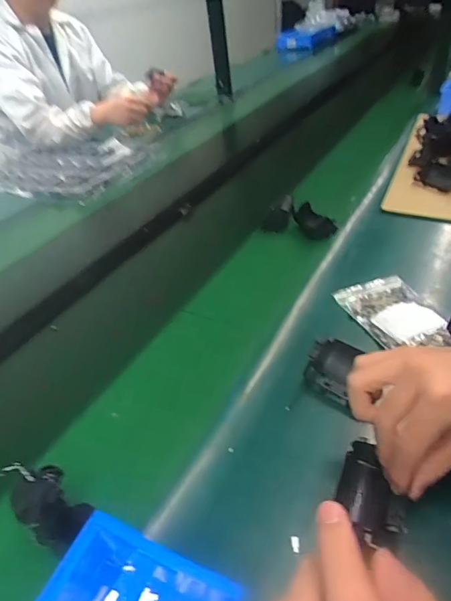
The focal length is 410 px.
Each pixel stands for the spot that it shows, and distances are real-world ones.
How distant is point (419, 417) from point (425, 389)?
0.02m

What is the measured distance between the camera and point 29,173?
101.7 cm

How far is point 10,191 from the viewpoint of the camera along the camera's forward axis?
945 mm

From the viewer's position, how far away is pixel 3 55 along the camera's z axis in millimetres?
1140

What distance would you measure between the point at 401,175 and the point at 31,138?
1057 millimetres

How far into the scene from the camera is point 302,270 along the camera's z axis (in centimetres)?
60.4

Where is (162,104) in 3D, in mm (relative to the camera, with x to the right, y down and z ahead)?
(-201, -624, 1289)

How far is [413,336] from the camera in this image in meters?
0.44

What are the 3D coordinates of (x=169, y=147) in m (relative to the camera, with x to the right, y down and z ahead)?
(-0.181, -0.494, 1.311)

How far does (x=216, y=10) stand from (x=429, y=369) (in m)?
1.36

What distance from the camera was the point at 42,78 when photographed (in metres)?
1.25

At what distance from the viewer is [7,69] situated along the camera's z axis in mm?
1162

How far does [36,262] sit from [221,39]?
1.03 meters

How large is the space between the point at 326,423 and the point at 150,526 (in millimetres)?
184

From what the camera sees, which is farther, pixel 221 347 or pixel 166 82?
pixel 166 82

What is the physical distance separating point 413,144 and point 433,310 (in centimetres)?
62.7

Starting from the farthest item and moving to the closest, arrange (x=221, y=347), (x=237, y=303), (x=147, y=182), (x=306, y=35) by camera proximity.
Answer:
(x=306, y=35)
(x=147, y=182)
(x=237, y=303)
(x=221, y=347)

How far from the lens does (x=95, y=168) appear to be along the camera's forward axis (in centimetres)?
98.0

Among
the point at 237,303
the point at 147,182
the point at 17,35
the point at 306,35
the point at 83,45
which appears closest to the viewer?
the point at 237,303

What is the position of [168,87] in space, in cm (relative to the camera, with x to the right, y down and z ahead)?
(-17.2, -64.2, 122.2)

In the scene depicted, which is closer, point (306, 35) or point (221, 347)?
point (221, 347)

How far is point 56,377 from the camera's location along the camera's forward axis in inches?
21.26

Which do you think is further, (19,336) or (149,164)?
(149,164)
